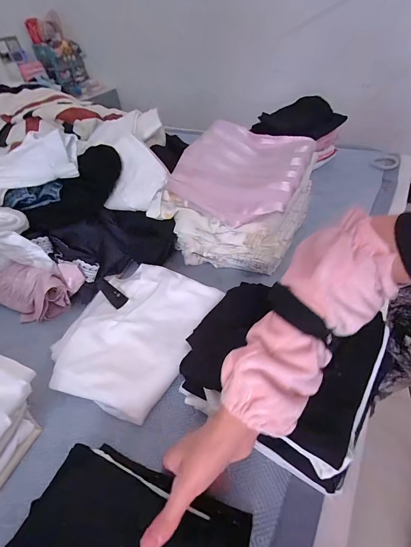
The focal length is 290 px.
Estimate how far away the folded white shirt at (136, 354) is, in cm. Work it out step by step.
Opposite edges: (166, 267), (89, 400)
Real size ≈ 26.5 cm
Size in pixels = √((166 − 89)² + (400 − 267)²) = 154 px
Depth = focal length × real size / size in pixels = 290 × 26.5 / 154 = 49.9 cm
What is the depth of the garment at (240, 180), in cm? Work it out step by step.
Opposite edges: (186, 148), (290, 200)
Real size ≈ 22.5 cm
Size in pixels = √((290 − 186)² + (200 − 148)²) = 116 px
Depth = focal length × real size / size in pixels = 290 × 22.5 / 116 = 56.2 cm
